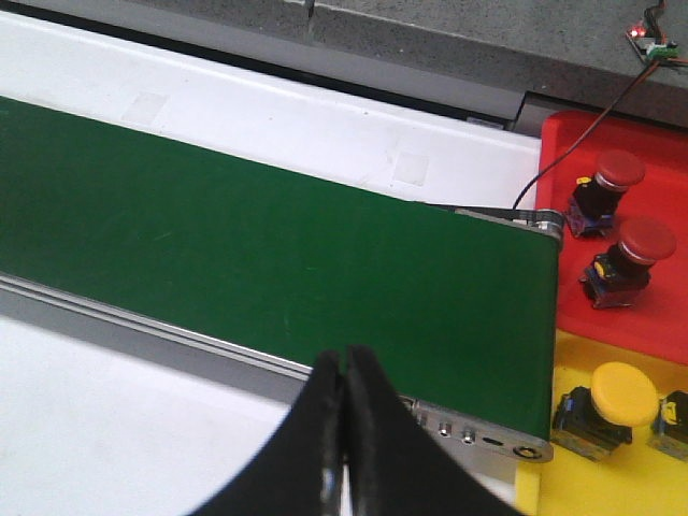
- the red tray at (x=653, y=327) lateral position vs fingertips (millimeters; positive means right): 243
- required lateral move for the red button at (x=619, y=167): right
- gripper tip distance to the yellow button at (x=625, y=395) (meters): 0.26
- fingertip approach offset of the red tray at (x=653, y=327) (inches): 11
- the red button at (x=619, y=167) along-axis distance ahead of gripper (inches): 13
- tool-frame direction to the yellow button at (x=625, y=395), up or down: down
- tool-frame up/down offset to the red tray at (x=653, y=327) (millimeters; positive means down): 139
